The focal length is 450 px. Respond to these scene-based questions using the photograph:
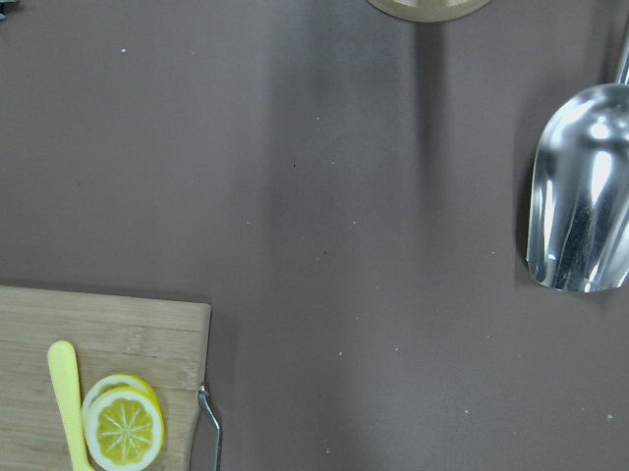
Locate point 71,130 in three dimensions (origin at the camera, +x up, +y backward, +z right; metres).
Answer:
(0.090, -0.393, -0.212)

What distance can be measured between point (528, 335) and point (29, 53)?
0.484m

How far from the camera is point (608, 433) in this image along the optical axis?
334mm

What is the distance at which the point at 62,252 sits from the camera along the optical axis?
382mm

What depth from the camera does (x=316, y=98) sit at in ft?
1.241

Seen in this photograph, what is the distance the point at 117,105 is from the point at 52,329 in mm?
193

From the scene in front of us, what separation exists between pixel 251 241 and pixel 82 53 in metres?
0.228

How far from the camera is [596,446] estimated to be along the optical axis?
1.095 ft

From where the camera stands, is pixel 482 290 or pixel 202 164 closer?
pixel 482 290

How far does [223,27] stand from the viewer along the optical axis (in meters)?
0.392

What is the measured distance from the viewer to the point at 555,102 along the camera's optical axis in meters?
0.362

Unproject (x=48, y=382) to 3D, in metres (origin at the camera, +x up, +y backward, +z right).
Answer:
(-0.116, -0.354, -0.209)

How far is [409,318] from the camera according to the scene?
354 millimetres

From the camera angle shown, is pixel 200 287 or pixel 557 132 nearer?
pixel 557 132

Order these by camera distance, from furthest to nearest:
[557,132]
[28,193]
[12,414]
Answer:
[28,193] → [12,414] → [557,132]

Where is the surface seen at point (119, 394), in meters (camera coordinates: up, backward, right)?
(-0.118, -0.332, -0.144)

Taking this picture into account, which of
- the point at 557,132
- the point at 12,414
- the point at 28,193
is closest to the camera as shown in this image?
the point at 557,132

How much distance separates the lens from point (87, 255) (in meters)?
0.380

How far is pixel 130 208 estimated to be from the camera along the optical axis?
0.381m

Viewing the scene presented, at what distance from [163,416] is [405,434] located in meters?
0.183

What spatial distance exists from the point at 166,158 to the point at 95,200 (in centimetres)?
7.0

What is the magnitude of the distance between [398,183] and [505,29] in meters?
0.155

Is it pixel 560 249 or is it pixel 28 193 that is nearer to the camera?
pixel 560 249
